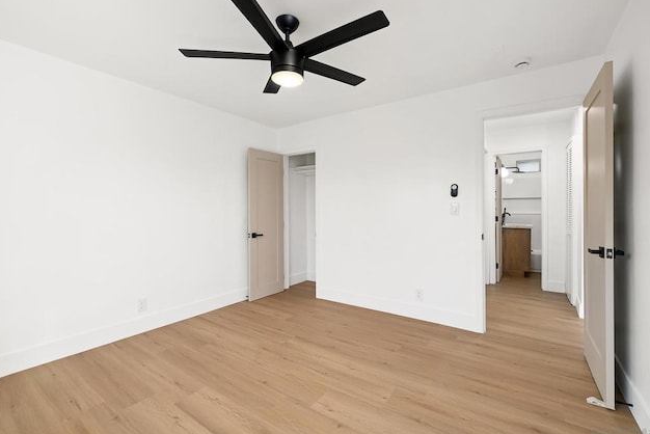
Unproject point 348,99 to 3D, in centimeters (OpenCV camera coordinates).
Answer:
(28, -140, 361)

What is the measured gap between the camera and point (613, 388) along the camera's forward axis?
1898mm

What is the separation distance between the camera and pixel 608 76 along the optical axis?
6.21 ft

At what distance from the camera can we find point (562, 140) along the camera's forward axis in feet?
15.0

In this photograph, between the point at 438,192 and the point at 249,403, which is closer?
the point at 249,403

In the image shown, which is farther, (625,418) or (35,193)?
(35,193)

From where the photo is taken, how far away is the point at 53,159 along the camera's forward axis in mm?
2640

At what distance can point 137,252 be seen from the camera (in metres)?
3.21

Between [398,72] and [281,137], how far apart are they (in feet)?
7.84

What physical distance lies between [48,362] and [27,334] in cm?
29

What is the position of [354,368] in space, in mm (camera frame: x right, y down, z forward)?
(240, 1225, 2479)

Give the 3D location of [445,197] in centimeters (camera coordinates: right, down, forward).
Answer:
(135, -22, 341)

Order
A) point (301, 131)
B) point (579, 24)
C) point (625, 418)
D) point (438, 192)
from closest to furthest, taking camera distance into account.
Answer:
point (625, 418), point (579, 24), point (438, 192), point (301, 131)

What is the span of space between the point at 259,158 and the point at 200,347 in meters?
2.57

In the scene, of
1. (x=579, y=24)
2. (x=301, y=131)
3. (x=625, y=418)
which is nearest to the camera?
(x=625, y=418)

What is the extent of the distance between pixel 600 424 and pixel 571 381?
50cm

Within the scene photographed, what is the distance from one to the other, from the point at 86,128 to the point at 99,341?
6.56ft

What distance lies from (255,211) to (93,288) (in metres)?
2.04

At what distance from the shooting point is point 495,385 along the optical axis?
221 centimetres

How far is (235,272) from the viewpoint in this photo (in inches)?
166

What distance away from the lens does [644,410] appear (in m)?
1.71

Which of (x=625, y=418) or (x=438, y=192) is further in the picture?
(x=438, y=192)

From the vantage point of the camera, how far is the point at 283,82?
2080 mm
